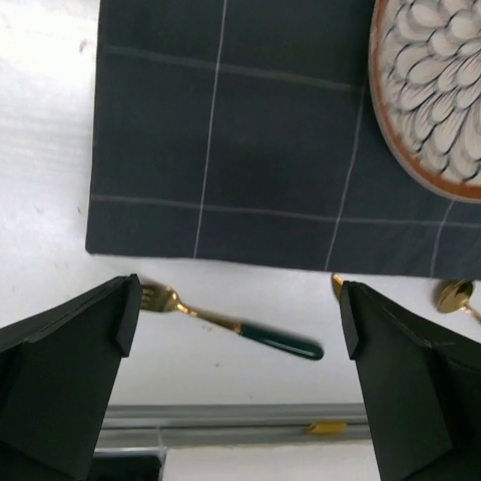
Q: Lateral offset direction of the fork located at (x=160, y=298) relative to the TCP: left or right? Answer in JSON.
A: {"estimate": "left"}
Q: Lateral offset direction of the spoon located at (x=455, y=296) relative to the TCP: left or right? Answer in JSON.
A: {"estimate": "right"}
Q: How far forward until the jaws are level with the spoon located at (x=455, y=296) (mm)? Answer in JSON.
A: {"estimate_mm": 103}
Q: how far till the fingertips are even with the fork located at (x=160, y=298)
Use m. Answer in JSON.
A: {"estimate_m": 0.073}
